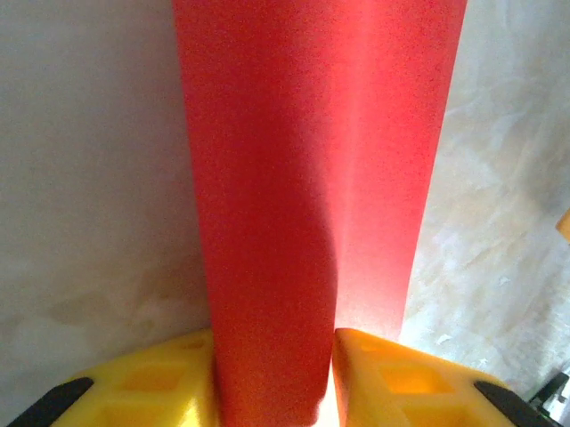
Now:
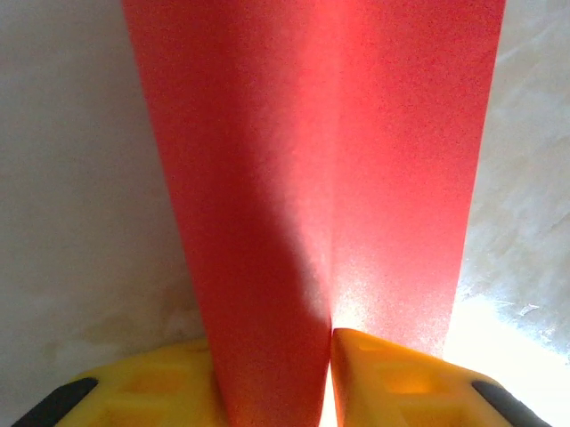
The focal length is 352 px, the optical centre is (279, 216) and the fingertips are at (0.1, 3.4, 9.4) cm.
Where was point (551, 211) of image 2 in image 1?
[467, 250]
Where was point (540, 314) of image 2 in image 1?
[451, 345]
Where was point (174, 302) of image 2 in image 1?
[153, 288]
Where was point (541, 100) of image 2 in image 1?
[468, 155]
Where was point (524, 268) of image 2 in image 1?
[444, 298]
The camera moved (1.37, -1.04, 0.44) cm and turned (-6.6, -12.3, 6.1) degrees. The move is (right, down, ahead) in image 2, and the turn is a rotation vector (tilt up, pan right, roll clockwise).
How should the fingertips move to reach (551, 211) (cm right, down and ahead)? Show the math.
In image 1: (467, 250)
Lens distortion: small
With the camera's turn undone = (467, 250) rotated by (6.6, 12.3, -6.1) degrees = (579, 184)
Shift in x = 579 - 551 = 28 px
Pixels from centre = 579 - 279 = 300 px
Depth = (focal length * move right - pixels from centre * move ahead) / shift = (352 * 1.37 - 300 * 0.44) / 28 = (482.24 - 132) / 28 = 350.24 / 28 = 12.5 cm
Right of the camera = (x - centre x) * depth / focal length = (551 - 279) * 12.5 / 352 = 9.7 cm
Down from the camera = (y - centre y) * depth / focal length = (211 - 216) * 12.5 / 352 = -0.2 cm
From the fingertips = (right, down, depth) - fingertips = (9.7, -0.2, 12.5) - (0.1, 3.4, 9.4) = (9.6, -3.6, 3.1) cm
If I closed now, would that point be between the fingertips? no
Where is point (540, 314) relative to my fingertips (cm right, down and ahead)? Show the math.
In image 1: (451, 345)
Lens distortion: small
With the camera's turn undone = (451, 345) rotated by (6.6, 12.3, -6.1) degrees = (562, 291)
Shift in y = 291 - 314 = -23 px
Pixels from centre = 291 - 216 = 75 px
Depth = (focal length * move down - pixels from centre * move ahead) / shift = (352 * (-1.04) - 75 * 0.44) / (-23) = (-366.08 - 33) / (-23) = -399.08 / (-23) = 17.4 cm
Right of the camera ~ 13.1 cm
Down from the camera ~ 4.9 cm
From the fingertips = (right, down, depth) - fingertips = (13.1, 4.9, 17.4) - (0.1, 3.4, 9.4) = (13.0, 1.5, 8.0) cm
If I closed now, would that point be between the fingertips? no
